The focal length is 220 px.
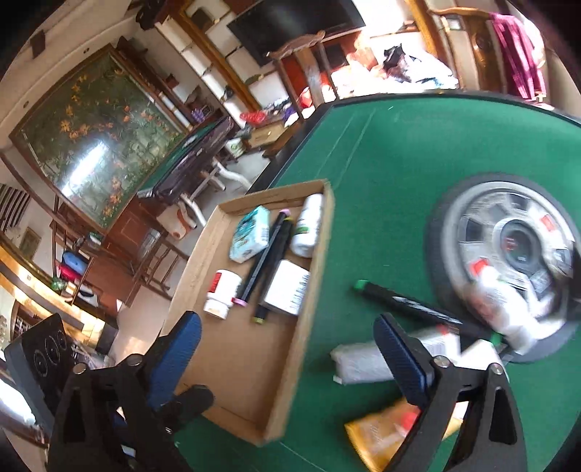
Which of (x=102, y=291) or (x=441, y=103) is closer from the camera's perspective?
(x=441, y=103)

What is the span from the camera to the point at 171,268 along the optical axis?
6.587 feet

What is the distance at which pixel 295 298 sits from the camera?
202 millimetres

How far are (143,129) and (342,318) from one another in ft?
10.860

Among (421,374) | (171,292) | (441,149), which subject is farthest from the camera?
(171,292)

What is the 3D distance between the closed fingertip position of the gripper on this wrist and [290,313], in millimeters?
79

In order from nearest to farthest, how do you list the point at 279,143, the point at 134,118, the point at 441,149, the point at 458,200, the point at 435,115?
1. the point at 458,200
2. the point at 441,149
3. the point at 435,115
4. the point at 279,143
5. the point at 134,118

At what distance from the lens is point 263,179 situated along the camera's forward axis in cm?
44.4

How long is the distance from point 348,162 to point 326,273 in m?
0.200

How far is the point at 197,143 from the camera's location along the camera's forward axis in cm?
140.8

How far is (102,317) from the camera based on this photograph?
204.1 cm

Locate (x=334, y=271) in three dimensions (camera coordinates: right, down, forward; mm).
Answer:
(52, 23, 238)

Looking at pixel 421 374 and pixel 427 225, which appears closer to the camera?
pixel 421 374

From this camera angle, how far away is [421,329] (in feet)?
0.516

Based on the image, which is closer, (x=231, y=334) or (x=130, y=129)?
(x=231, y=334)

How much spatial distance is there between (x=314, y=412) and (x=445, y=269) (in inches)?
7.02

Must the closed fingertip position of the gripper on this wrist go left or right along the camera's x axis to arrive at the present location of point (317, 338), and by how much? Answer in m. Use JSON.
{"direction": "right", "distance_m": 0.028}

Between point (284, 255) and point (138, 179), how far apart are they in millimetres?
2980

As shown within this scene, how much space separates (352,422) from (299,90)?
8.812 feet

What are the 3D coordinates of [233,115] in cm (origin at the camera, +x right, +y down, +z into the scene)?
(-71.2, -180.0, 250.7)

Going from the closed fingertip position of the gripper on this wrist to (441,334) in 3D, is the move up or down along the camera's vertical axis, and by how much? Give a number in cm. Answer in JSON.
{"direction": "down", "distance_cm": 2.1}

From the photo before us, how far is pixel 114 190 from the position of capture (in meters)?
2.113

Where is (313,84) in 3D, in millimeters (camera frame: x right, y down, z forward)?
(119, -755, 804)

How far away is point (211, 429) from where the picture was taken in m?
0.187

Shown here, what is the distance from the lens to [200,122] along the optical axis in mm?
2679

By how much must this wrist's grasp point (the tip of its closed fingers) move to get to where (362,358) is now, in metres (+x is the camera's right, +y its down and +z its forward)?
(0.054, 0.042, 0.013)

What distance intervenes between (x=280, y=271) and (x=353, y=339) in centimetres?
9.2
